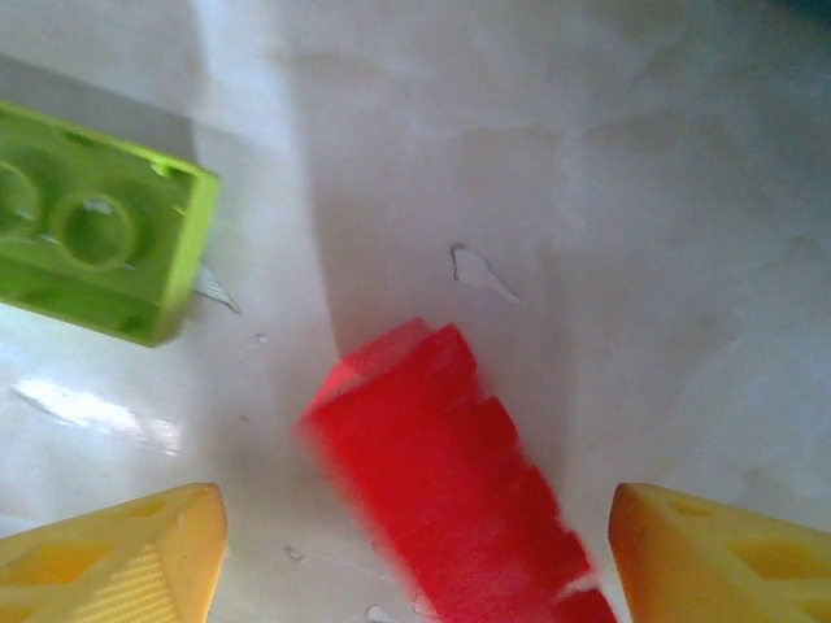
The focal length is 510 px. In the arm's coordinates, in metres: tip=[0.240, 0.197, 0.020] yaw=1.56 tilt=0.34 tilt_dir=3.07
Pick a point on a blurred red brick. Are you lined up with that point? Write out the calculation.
Blurred red brick: at (448, 500)
Where the gripper would land: (419, 509)
Offset right in the picture ≈ 0.004 m
Offset up in the picture ≈ 0.011 m
Picture right, in the arm's axes = (cos(yaw), sin(yaw)) = (cos(1.56), sin(1.56)) = (0.011, 1.000)
Picture up, in the arm's axes = (-sin(yaw), cos(yaw)) = (-1.000, 0.011)
Move = offset right × picture right + offset up × picture up = 0.004 × (0.011, 1.000) + 0.011 × (-1.000, 0.011) = (-0.011, 0.004) m
Target = tip + move = (0.240, 0.197) + (-0.011, 0.004) = (0.229, 0.201) m
Distance to move = √((-0.011)² + 0.004²) = 0.012 m
Lined up (within 0.02 m)? 0.012 < 0.02, so yes
